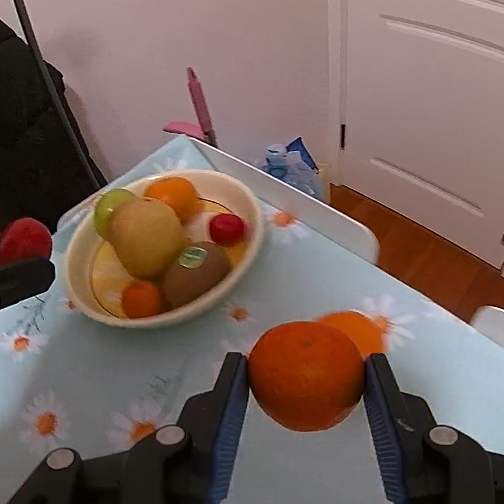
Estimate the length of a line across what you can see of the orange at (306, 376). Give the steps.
Actual size ≈ 3.6 cm
Edges: (306, 321), (306, 431)
Apparent size = 431 − 321 = 110 px
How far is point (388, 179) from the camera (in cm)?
139.0
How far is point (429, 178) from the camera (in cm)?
125.0
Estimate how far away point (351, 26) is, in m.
1.036
